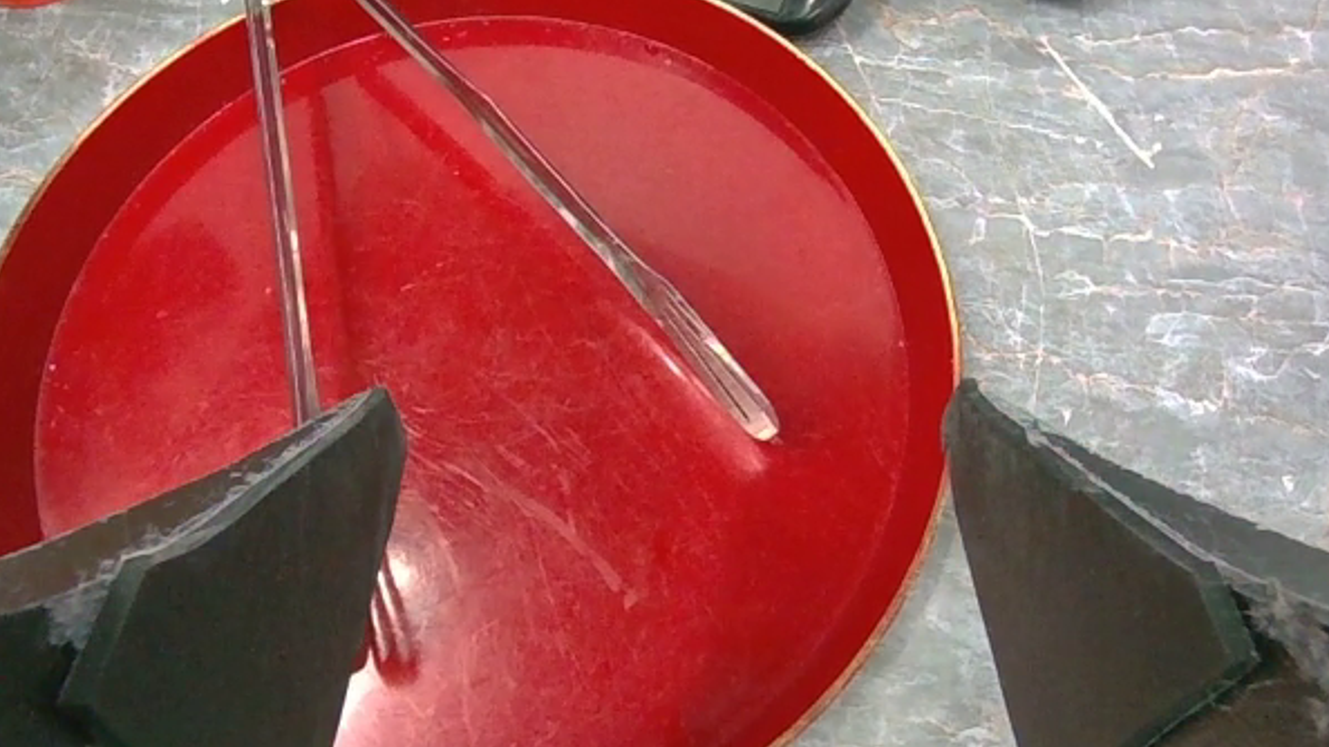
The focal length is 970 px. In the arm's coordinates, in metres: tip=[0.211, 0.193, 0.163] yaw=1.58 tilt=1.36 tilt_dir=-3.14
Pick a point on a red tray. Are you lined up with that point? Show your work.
Red tray: pixel (649, 566)
Spot straight below the gripper: (668, 593)
Offset right in the image ≈ -0.006 m
Offset up in the image ≈ 0.007 m
Image right, in the arm's axes = (cos(yaw), sin(yaw)) = (cos(1.58), sin(1.58)) = (-0.009, 1.000)
Image up, in the arm's axes = (-sin(yaw), cos(yaw)) = (-1.000, -0.009)
Move = offset right × image right + offset up × image up = -0.006 × (-0.009, 1.000) + 0.007 × (-1.000, -0.009) = (-0.007, -0.006) m
Goal = tip + move = (0.211, 0.193) + (-0.007, -0.006) = (0.204, 0.187) m
Distance to move = √((-0.007)² + (-0.006)²) = 0.009 m
Lined up (within 0.02 m)? 0.009 < 0.02, so yes
